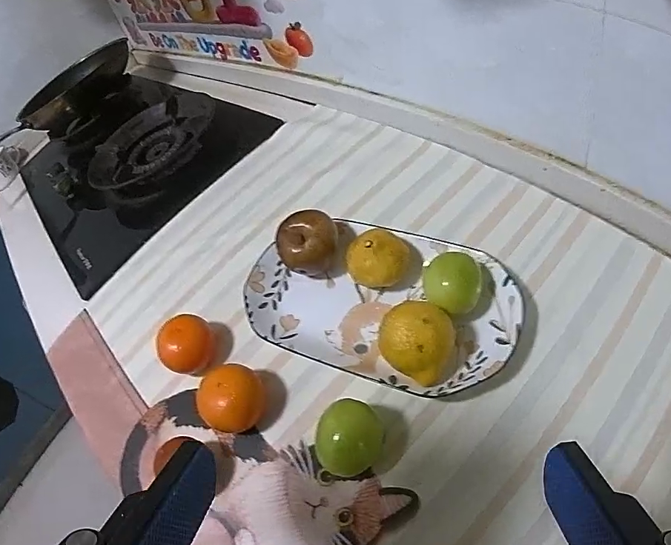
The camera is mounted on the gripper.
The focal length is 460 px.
> Tell me how far it is between the surface at [654, 474] and the surface at [81, 383]. Reply in plain English.
It's about 24.7 inches.
> How far away from the viewer does the surface at [545, 31] sit? Reply in plain English.
About 13.9 inches from the camera.
> I'm checking: the surface at [81, 383] further than 10 inches from the camera? Write 1 for yes and 0 for no.
1
> Identify whichever of the surface at [654, 474] and the surface at [80, 437] lies farther from the camera. Reply in plain English.
The surface at [80, 437] lies farther out.
> Measured from the camera, is the surface at [632, 32] farther than the surface at [191, 517]? Write 1 for yes and 0 for no.
1
> Checking: how far is the surface at [362, 517] from the surface at [545, 31]? Reply in plain English.
Around 18.3 inches, point to point.
> What depth would a depth sensor at the camera report for the surface at [362, 517]? Reply in plain English.
Looks like 13.2 inches.
